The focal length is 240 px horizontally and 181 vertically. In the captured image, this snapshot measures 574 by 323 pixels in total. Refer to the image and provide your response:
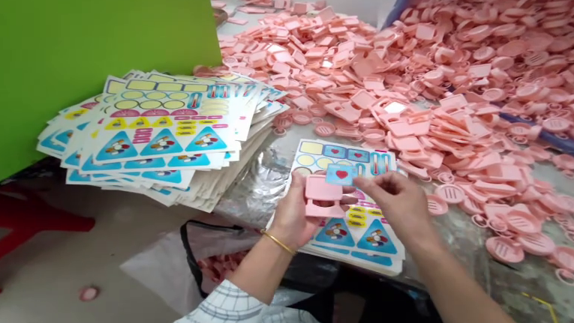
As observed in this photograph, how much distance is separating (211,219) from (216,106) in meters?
0.384

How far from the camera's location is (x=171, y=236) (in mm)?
562

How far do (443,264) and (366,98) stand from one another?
47.5 cm

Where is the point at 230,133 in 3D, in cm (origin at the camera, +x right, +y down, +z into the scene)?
(-9.4, -6.3, 39.3)

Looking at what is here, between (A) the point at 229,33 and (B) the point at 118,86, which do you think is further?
(A) the point at 229,33

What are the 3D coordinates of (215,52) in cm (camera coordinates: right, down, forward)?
(-19.7, -39.7, 62.3)

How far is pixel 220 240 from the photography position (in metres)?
0.610

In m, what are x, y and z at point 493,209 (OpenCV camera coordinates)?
(0.373, 0.114, 0.430)

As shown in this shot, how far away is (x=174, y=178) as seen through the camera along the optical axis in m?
0.360

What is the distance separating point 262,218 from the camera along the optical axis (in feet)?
1.373

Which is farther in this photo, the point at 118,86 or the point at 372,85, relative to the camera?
the point at 372,85

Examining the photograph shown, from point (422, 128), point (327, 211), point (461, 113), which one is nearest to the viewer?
point (327, 211)

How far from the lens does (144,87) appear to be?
0.471 m

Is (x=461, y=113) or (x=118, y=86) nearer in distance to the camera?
(x=118, y=86)

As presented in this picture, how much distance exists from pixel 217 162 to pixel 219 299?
0.691 feet

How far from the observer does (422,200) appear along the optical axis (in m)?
0.298

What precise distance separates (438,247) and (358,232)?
13.9cm

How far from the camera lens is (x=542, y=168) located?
54.9 cm

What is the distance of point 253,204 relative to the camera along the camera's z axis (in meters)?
0.431

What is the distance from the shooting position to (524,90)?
1.946 feet

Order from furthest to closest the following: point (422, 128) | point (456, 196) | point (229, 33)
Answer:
point (229, 33), point (422, 128), point (456, 196)

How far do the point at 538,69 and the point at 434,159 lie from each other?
19.99 inches

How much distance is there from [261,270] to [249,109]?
336 mm
